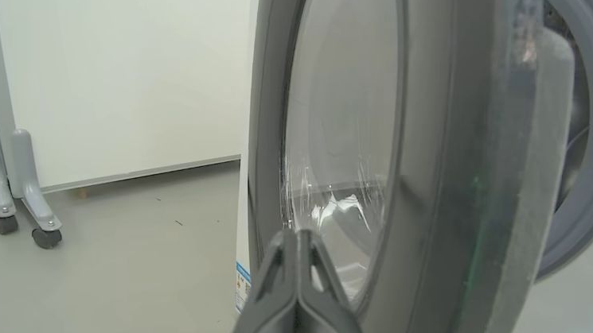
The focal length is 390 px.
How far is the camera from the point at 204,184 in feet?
4.476

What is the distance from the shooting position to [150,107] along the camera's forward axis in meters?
1.084

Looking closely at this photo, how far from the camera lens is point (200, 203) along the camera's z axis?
1.205 meters

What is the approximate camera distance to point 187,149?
116.3 cm

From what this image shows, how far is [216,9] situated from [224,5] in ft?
0.092

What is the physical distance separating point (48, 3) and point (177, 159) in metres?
0.467

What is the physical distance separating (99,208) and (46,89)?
13.59 inches

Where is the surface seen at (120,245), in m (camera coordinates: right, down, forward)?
(-0.428, 0.190, 0.909)

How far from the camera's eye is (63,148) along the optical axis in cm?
96.6

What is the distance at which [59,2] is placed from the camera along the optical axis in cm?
91.0

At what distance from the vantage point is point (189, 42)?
1112 mm

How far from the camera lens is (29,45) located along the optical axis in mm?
889

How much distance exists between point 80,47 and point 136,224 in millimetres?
447

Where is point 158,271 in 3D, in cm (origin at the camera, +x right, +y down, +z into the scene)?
(-30.5, 22.8, 81.6)

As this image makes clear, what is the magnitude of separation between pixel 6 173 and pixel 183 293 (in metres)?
0.554

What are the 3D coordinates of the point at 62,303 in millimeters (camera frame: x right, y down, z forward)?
(-446, 257, 685)

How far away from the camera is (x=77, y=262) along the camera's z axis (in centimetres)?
82.3
